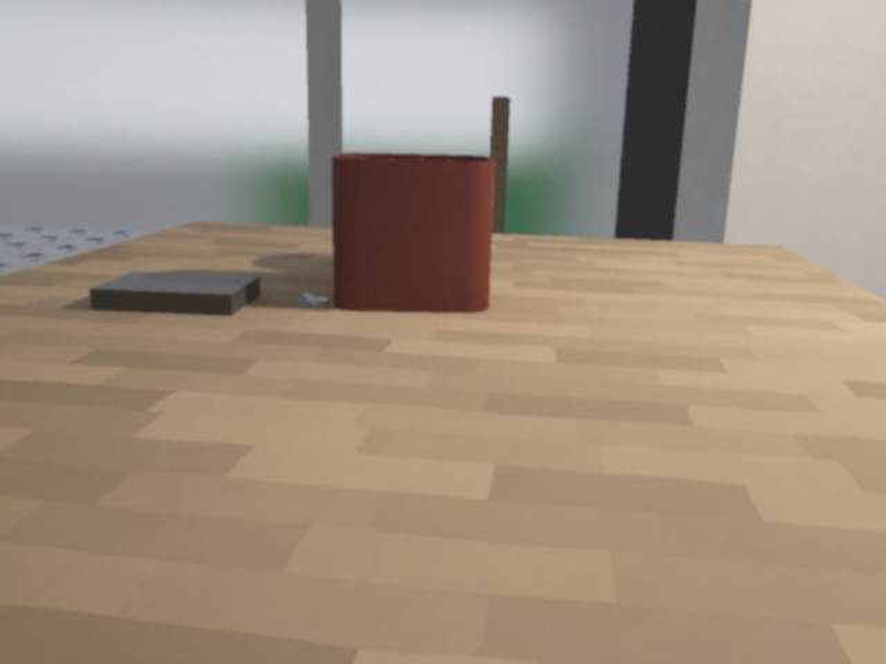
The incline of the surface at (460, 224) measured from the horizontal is 90°.
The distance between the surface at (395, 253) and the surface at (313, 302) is 84 mm.
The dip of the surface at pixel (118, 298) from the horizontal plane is 89°.
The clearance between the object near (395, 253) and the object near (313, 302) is 4 mm.
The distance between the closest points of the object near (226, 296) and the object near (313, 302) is 37 mm.
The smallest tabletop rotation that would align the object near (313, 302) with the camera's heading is 27°.
